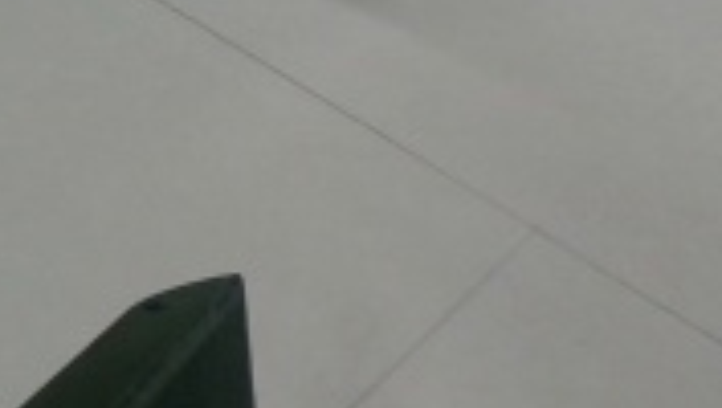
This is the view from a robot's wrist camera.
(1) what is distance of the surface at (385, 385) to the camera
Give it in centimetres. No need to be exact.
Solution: 15 cm
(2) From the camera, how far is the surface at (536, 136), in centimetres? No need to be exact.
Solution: 18 cm
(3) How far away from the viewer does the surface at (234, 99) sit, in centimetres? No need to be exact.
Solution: 20 cm
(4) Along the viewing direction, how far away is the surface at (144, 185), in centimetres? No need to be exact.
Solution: 19 cm
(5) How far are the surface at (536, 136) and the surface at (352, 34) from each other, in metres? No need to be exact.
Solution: 0.05 m
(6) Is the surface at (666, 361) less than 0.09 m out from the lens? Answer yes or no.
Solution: no
